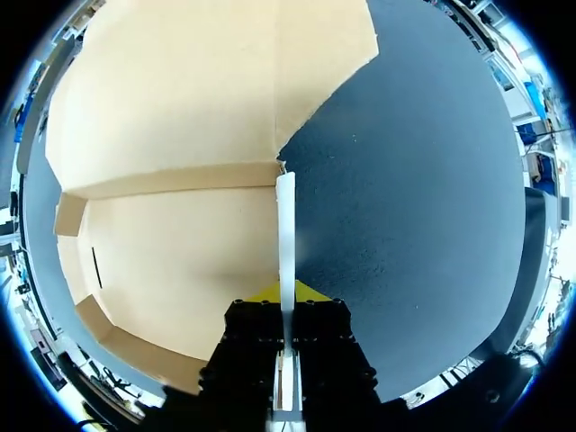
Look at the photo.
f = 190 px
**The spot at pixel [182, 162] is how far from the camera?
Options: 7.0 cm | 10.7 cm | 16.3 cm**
10.7 cm

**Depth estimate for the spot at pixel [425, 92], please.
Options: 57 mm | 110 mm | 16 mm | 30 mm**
110 mm

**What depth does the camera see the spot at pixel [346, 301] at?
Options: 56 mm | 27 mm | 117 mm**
117 mm

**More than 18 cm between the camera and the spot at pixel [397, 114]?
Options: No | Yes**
No

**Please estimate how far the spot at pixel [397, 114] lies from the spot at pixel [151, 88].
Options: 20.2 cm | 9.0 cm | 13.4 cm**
20.2 cm

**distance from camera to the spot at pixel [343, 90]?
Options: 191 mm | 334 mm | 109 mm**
109 mm

